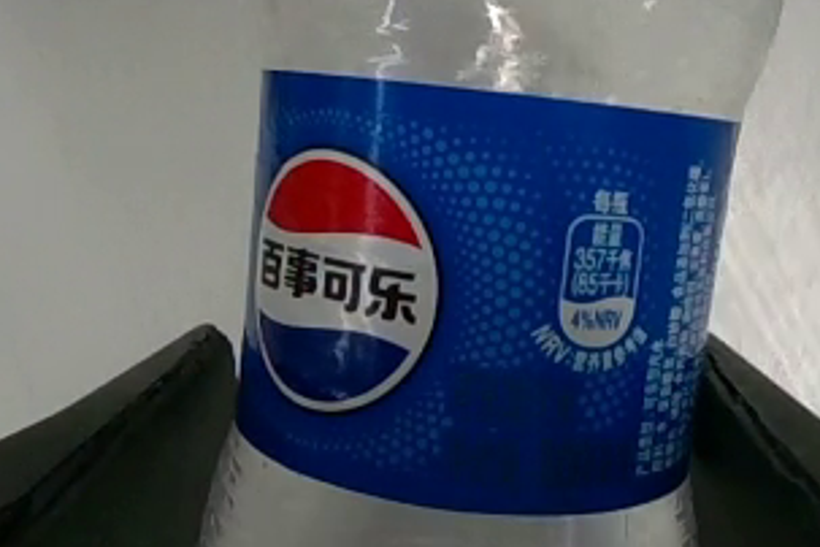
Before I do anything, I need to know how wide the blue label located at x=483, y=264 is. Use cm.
4.8
